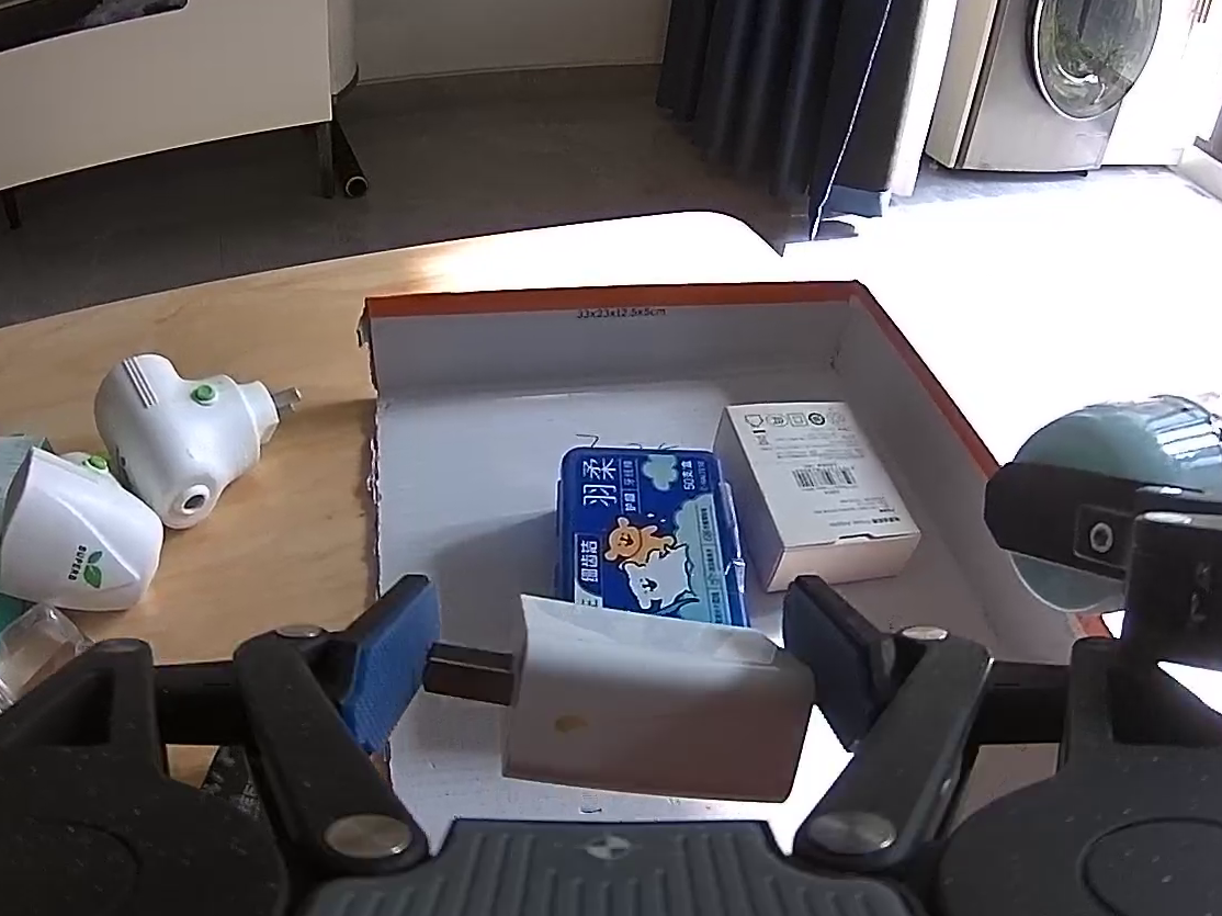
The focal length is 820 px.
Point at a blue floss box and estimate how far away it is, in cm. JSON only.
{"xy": [649, 522], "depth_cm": 26.6}
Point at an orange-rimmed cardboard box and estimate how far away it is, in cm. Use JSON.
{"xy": [607, 346], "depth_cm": 36.0}
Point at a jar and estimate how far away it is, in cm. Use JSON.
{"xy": [1112, 433], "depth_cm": 13.6}
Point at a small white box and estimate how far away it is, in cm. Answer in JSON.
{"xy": [819, 488], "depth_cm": 29.3}
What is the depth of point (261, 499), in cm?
30.1
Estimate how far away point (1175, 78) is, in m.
1.747
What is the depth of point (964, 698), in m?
0.082
